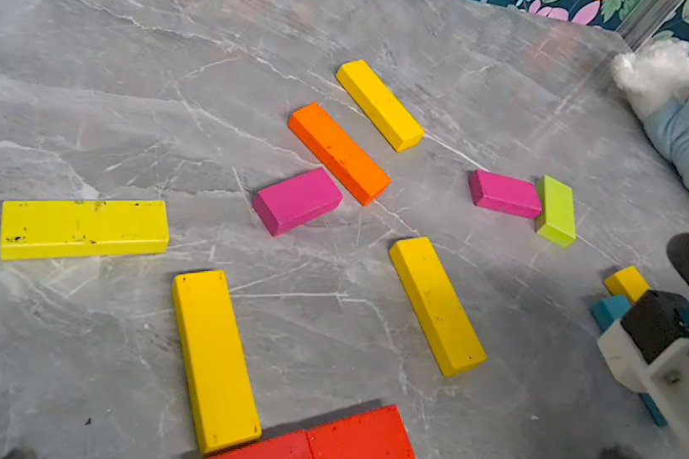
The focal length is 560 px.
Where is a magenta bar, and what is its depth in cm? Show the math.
Position in the image: (299, 200)
Opposite edges: (260, 217), (335, 183)
Span in the image = sqrt((335 - 260)^2 + (217 - 183)^2) = 82 px
Actual span: about 6.1 cm
Depth = focal length * actual span / span in the image = 560 * 6.1 / 82 = 41.7 cm
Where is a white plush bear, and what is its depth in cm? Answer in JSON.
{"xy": [685, 84], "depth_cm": 59.1}
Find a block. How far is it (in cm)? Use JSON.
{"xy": [421, 273], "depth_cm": 39.4}
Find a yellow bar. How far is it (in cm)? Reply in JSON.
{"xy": [209, 332], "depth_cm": 31.1}
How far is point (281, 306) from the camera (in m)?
0.354
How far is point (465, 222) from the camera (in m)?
0.463
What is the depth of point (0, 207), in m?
0.326
